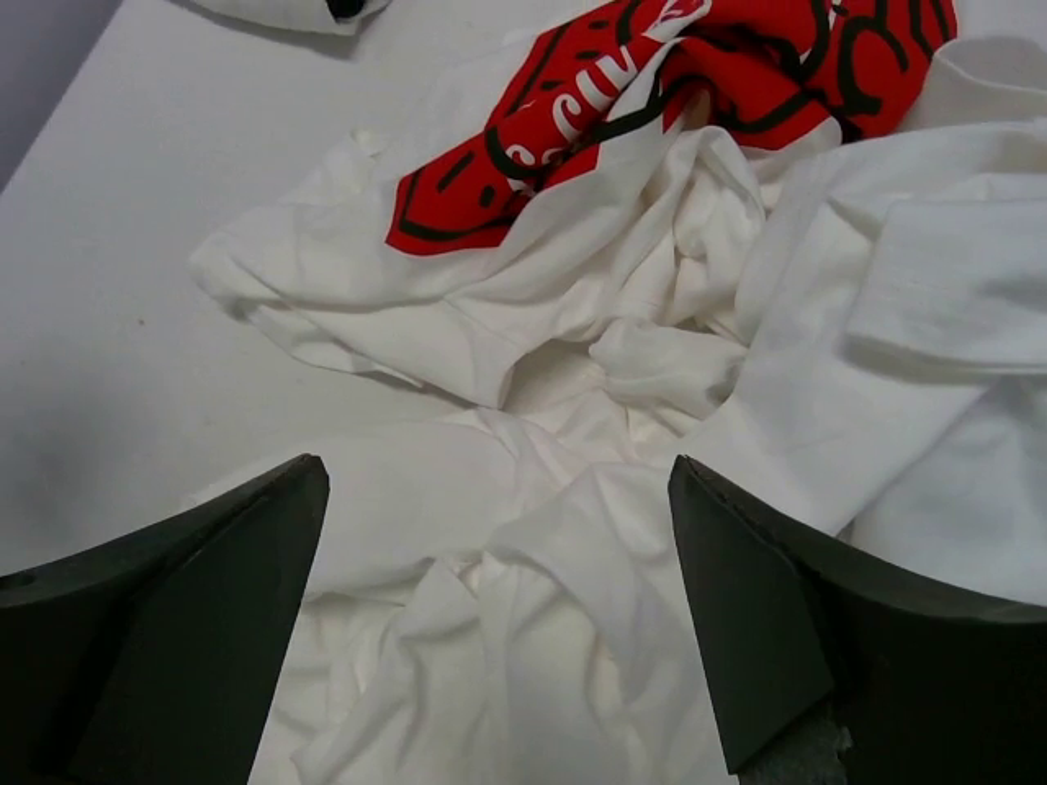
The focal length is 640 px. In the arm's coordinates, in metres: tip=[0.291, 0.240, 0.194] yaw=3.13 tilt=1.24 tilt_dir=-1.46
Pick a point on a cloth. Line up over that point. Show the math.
Cloth: pixel (517, 236)
Spot straight below the gripper: (605, 534)
Gap right in the image ≈ -0.040 m
Gap up in the image ≈ 0.149 m
Image right, in the arm's axes = (cos(yaw), sin(yaw)) = (cos(3.13), sin(3.13)) = (-1.000, 0.012)
Image up, in the arm's axes = (-sin(yaw), cos(yaw)) = (-0.012, -1.000)
Move = gap right · image right + gap up · image up = -0.040 · (-1.000, 0.012) + 0.149 · (-0.012, -1.000) = (0.038, -0.149) m
New position = tip + move = (0.291, 0.240) + (0.038, -0.149) = (0.329, 0.091) m
Distance to move = √(0.038² + (-0.149)²) = 0.154 m
Lined up before moving (within 0.02 m)? 0.154 ≥ 0.02, so no
